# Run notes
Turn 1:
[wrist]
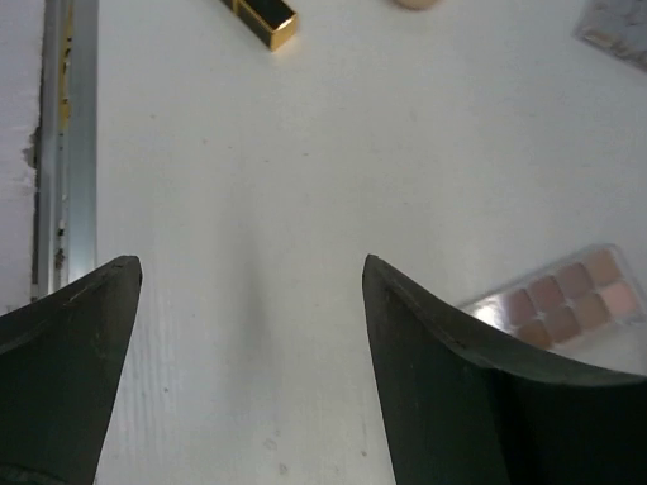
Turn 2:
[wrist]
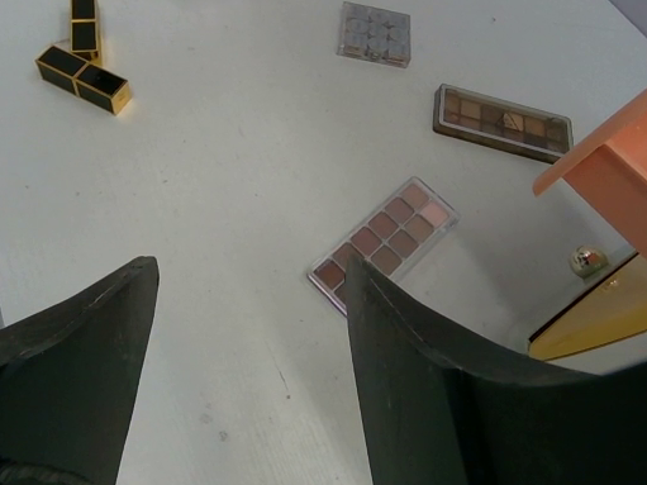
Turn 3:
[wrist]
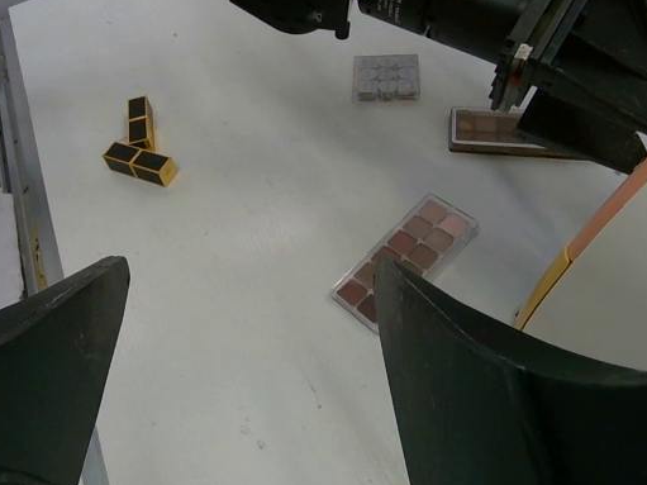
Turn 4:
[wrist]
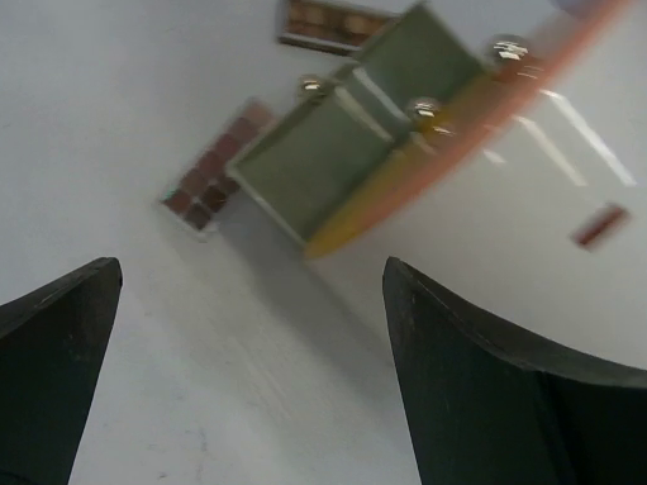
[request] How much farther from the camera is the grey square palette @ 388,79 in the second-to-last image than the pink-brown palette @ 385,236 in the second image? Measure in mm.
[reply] 145 millimeters
